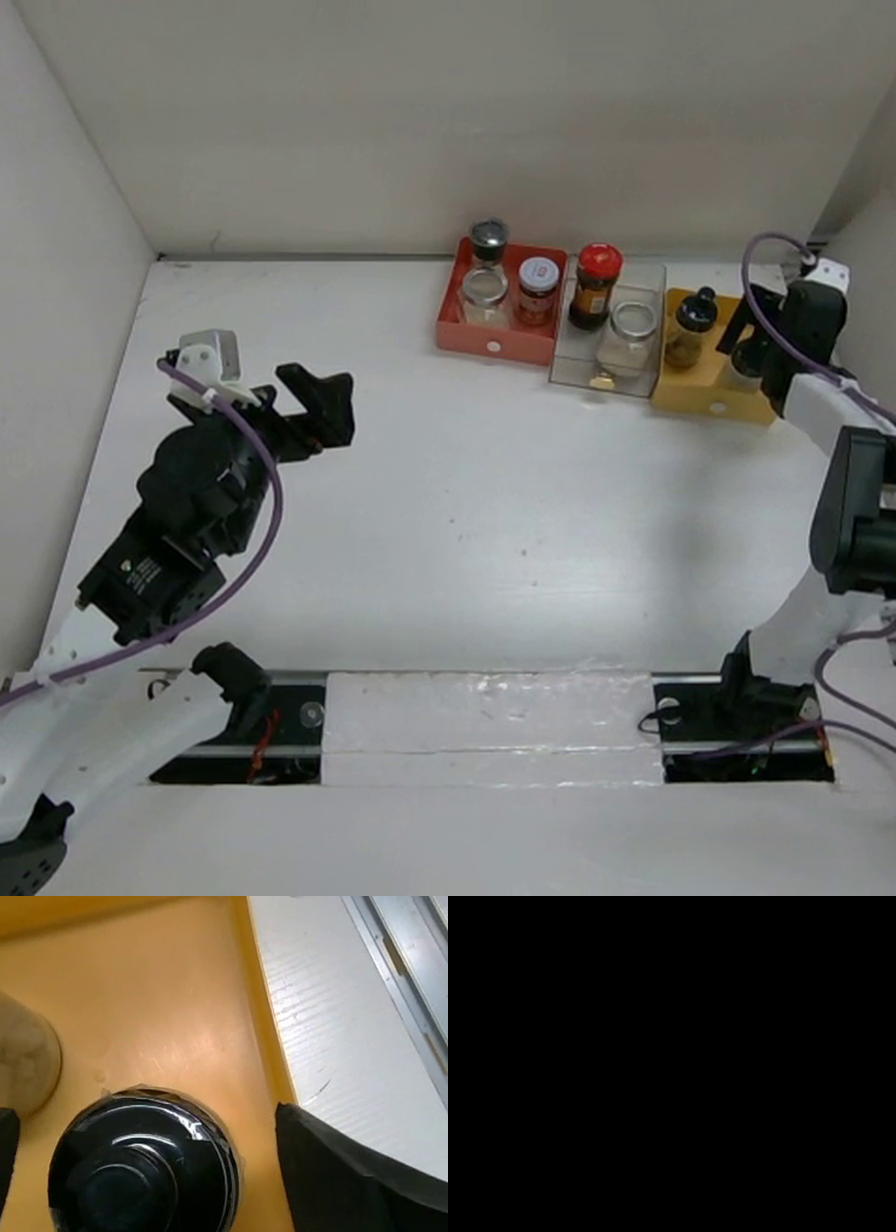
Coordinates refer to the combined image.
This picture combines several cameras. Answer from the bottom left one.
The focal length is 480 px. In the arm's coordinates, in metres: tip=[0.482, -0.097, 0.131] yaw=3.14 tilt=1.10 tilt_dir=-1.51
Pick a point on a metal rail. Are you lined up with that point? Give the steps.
Metal rail: pixel (414, 991)
Going straight down, the gripper lands at: (146, 1115)
Error right in the picture ≈ 0.127 m
Error up in the picture ≈ 0.072 m
Picture right, in the arm's axes = (cos(yaw), sin(yaw)) = (cos(3.14), sin(3.14)) = (-1.000, 0.002)
Picture up, in the arm's axes = (-sin(yaw), cos(yaw)) = (-0.002, -1.000)
Move = error right × picture right + error up × picture up = 0.127 × (-1.000, 0.002) + 0.072 × (-0.002, -1.000) = (-0.127, -0.072) m
Target = tip + move = (0.482, -0.097) + (-0.127, -0.072) = (0.355, -0.169) m
Length of the move = √((-0.127)² + (-0.072)²) = 0.146 m
Lined up (within 0.02 m)? 0.146 ≥ 0.02, so no
